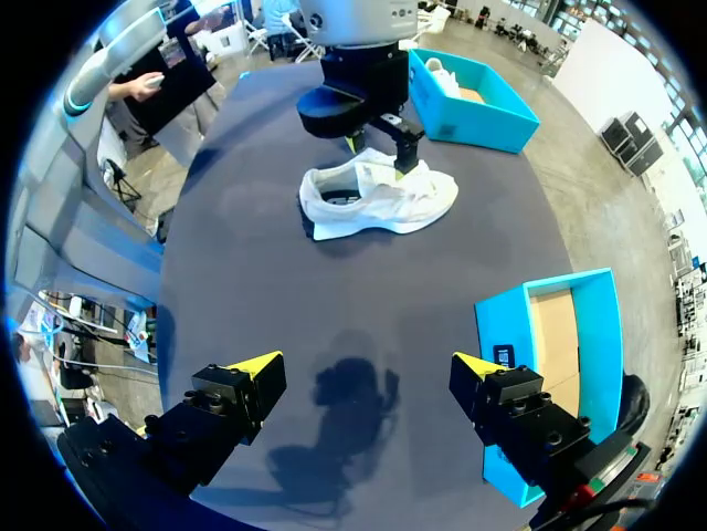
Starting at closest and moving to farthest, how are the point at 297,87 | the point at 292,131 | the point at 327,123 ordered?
the point at 327,123 < the point at 292,131 < the point at 297,87

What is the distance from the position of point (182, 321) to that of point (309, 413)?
298 mm

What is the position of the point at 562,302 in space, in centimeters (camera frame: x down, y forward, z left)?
(7.0, 39.3, -44.4)

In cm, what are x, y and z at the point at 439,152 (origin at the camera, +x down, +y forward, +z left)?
(-28.9, 49.2, -16.9)

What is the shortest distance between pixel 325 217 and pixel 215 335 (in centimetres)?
28.5

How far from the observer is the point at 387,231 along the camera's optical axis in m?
0.42

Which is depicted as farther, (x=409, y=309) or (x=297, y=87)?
(x=297, y=87)

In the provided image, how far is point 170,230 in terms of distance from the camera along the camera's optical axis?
1.281 ft

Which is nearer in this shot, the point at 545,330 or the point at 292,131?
the point at 545,330

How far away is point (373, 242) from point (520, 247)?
0.32 m

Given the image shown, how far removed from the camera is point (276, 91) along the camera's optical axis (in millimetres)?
558

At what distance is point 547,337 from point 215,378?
1.753 feet

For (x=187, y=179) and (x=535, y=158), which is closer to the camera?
(x=187, y=179)

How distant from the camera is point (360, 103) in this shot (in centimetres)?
16.8

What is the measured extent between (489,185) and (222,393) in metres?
0.59

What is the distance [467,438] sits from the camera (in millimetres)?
311

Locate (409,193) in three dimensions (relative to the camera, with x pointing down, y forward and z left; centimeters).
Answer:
(-12.1, 34.1, -6.2)

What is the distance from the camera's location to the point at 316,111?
0.17m

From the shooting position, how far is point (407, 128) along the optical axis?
0.666 feet

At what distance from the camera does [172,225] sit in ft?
1.30

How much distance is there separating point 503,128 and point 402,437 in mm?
714

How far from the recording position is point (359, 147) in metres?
0.33

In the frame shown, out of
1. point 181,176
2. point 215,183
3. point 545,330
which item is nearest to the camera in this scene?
point 545,330
